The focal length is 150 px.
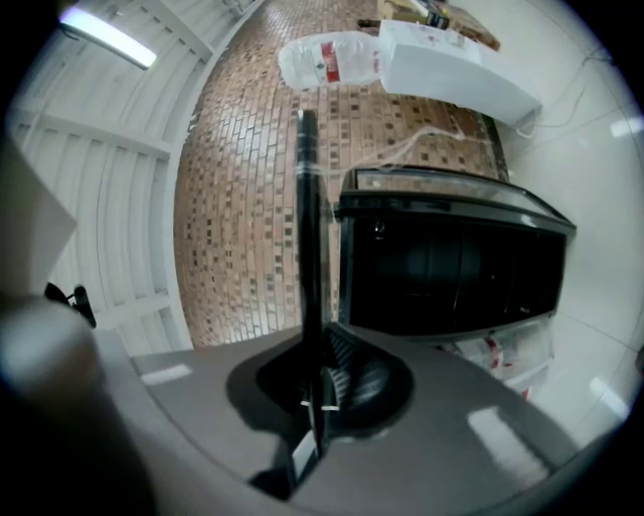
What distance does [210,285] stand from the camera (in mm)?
892

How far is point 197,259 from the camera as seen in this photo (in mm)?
887

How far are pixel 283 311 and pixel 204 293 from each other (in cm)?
63.5

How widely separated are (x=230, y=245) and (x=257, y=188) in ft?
1.181

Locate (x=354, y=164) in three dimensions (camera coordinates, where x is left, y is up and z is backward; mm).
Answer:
(-142, 410, -644)

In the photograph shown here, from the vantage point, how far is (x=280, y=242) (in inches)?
30.02

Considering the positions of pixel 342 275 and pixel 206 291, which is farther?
pixel 206 291

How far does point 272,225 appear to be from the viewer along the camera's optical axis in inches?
29.81

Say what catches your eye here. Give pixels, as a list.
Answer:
- black bar (307, 203)

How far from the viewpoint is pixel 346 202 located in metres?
0.324

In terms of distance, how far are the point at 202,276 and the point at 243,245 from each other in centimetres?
45.1

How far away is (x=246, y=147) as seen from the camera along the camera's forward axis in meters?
0.723

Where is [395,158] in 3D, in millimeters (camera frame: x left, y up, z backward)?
(-331, 435, -600)

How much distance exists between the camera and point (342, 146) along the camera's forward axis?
642 millimetres

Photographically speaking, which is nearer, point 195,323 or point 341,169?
point 341,169

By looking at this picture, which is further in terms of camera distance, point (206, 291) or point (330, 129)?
point (206, 291)

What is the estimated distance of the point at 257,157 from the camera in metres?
0.721

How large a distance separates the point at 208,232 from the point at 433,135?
137.9cm
